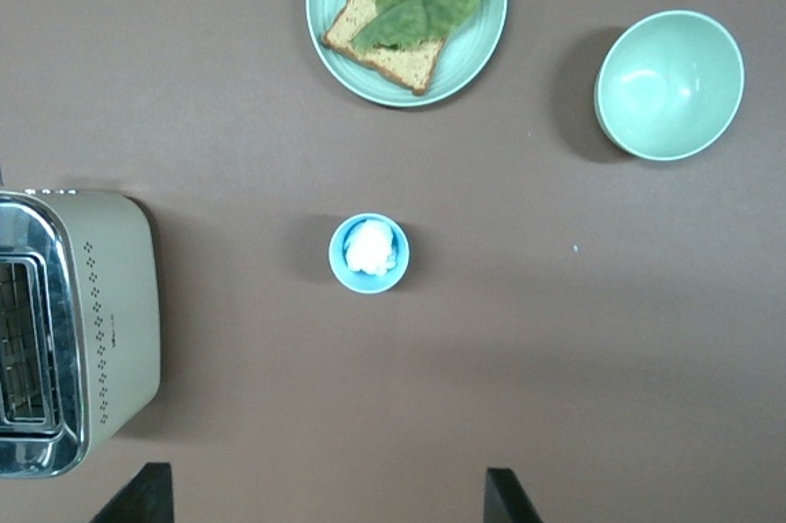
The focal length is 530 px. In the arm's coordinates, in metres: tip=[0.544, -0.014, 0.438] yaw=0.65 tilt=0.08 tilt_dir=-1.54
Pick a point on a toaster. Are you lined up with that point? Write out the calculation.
Toaster: pixel (55, 263)
Going straight down, the gripper lands at: (371, 293)
Offset right in the image ≈ -0.249 m
Offset up in the image ≈ 0.054 m
Image right, in the arm's axes = (cos(yaw), sin(yaw)) = (cos(0.65), sin(0.65)) = (0.796, 0.605)
Image up, in the arm's axes = (-sin(yaw), cos(yaw)) = (-0.605, 0.796)
Move = offset right × image right + offset up × image up = -0.249 × (0.796, 0.605) + 0.054 × (-0.605, 0.796) = (-0.231, -0.108) m
New position = tip + move = (0.544, -0.014) + (-0.231, -0.108) = (0.313, -0.122) m
Distance to move = √((-0.231)² + (-0.108)²) = 0.255 m
Lined up (within 0.02 m)? 0.255 ≥ 0.02, so no
